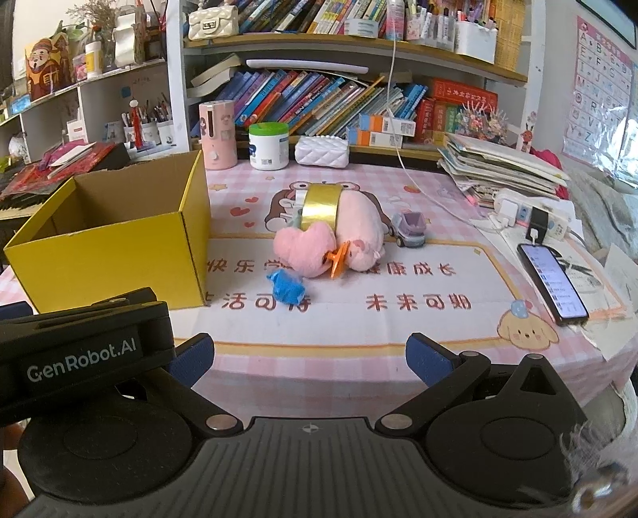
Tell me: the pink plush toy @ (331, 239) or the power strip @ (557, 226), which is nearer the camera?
Looks like the pink plush toy.
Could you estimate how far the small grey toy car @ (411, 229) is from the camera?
Looks like 41.0 cm.
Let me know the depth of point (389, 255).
41.4 cm from the camera.
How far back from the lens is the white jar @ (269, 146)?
63.1 cm.
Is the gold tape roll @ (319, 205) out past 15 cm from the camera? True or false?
True.
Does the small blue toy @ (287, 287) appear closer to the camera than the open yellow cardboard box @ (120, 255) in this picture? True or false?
False.
